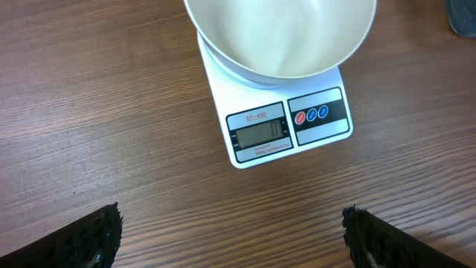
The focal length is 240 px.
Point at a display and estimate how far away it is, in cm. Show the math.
Position in the image: (253, 135)
Opposite edges: (238, 140), (281, 128)
Span in the image = sqrt((281 - 238)^2 + (140 - 128)^2) = 45 px
True span: about 5.1 cm
Depth = focal length * true span / span in the image = 240 * 5.1 / 45 = 27.2 cm
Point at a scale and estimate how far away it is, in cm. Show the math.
Position in the image: (281, 119)
Opposite edges: (215, 103), (338, 69)
Span in the image = sqrt((338 - 215)^2 + (103 - 69)^2) = 128 px
True span: about 15.0 cm
Depth = focal length * true span / span in the image = 240 * 15.0 / 128 = 28.1 cm
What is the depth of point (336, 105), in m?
0.28
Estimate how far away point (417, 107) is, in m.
0.32
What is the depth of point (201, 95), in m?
0.29
